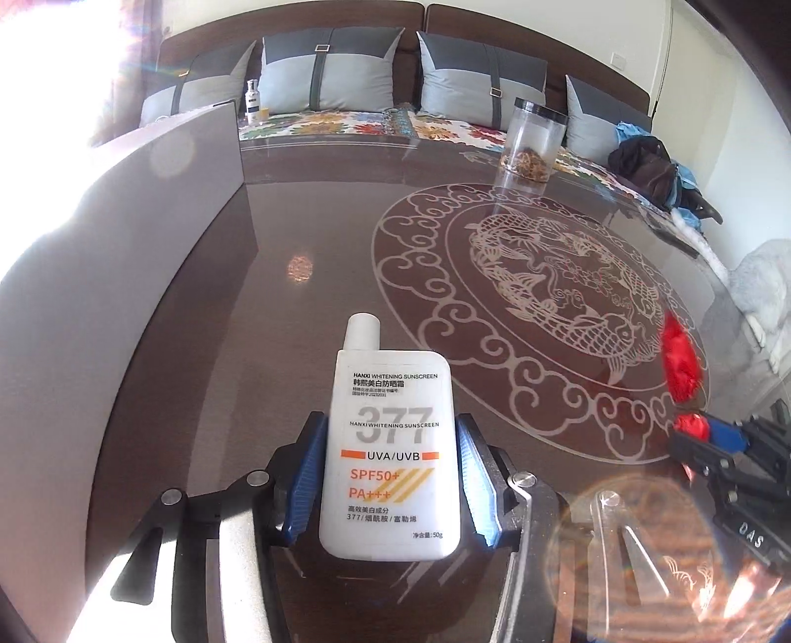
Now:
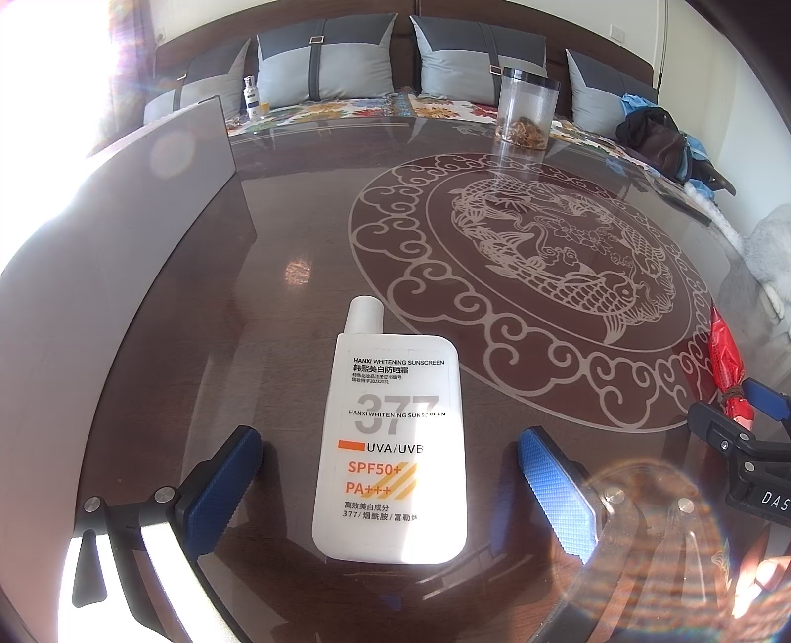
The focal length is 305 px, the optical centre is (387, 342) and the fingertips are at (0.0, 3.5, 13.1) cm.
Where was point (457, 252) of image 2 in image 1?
[479, 294]
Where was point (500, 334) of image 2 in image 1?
[522, 377]
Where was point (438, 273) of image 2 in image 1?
[463, 314]
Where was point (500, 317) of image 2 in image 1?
[521, 361]
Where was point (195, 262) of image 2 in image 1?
[203, 275]
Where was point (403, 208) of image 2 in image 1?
[424, 242]
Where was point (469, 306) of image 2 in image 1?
[494, 350]
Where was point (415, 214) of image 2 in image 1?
[436, 249]
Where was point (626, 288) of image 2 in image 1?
[626, 329]
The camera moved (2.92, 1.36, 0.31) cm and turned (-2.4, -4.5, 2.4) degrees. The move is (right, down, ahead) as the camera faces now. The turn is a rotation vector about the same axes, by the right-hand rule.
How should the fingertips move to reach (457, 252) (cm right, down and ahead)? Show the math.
Same point in image 1: (479, 294)
Lens distortion: small
Corrected for the turn = (479, 294) rotated by (2.4, 4.5, -2.4) degrees = (504, 275)
Parallax in x = 504 - 457 = 47 px
Pixels from centre = 504 - 387 = 117 px
Depth = (focal length * move right - pixels from centre * move ahead) / parallax = (305 * 2.92 - 117 * 0.31) / 47 = (890.6 - 36.27) / 47 = 854.33 / 47 = 18.2 cm
Right of the camera ~ 4.4 cm
Down from the camera ~ -5.6 cm
Offset = (right, down, depth) - fingertips = (4.4, -5.6, 18.2) - (0.0, 3.5, 13.1) = (4.4, -9.1, 5.1) cm
Between the fingers? no
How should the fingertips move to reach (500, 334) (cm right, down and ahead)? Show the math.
Same point in image 1: (522, 377)
Lens distortion: too large to triangulate
Depth ~ 14.4 cm
Right of the camera ~ 5.6 cm
Down from the camera ~ -0.4 cm
Offset = (right, down, depth) - fingertips = (5.6, -0.4, 14.4) - (0.0, 3.5, 13.1) = (5.6, -3.9, 1.3) cm
Between the fingers? no
